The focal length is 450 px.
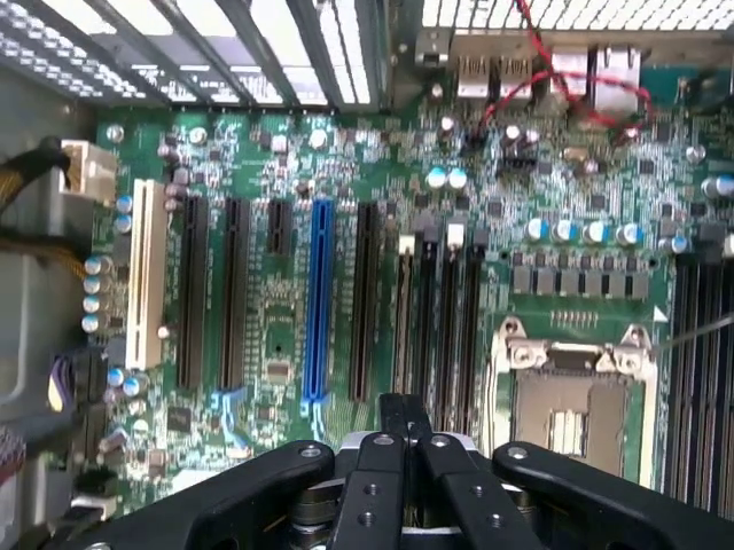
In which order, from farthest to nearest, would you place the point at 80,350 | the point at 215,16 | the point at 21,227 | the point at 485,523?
the point at 80,350, the point at 21,227, the point at 215,16, the point at 485,523

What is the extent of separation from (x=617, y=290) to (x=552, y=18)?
115 millimetres

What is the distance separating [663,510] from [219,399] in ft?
0.558

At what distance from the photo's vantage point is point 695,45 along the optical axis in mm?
174

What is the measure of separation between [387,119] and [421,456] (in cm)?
15.5

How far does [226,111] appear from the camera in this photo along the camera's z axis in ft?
0.710

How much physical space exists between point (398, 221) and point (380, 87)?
0.193 feet

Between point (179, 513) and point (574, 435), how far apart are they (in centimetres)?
18.1

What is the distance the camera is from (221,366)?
20.8cm

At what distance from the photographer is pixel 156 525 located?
0.075 metres

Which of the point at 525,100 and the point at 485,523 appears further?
the point at 525,100

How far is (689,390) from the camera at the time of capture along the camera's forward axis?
0.200 metres

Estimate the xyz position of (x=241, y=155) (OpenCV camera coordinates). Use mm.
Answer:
(-60, -60, 216)

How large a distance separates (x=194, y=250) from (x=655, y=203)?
0.697 ft

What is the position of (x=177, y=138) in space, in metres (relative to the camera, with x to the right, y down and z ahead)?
(-0.091, -0.069, 0.217)

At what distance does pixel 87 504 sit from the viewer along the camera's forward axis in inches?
8.39

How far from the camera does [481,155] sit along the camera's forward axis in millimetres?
208

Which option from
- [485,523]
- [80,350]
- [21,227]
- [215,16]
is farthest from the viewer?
[80,350]

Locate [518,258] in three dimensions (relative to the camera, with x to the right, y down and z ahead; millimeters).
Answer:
(70, -10, 206)

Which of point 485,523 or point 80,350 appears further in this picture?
point 80,350

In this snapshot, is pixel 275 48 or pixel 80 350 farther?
pixel 80 350

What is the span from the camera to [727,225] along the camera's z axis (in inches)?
7.87

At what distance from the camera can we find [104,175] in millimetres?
206
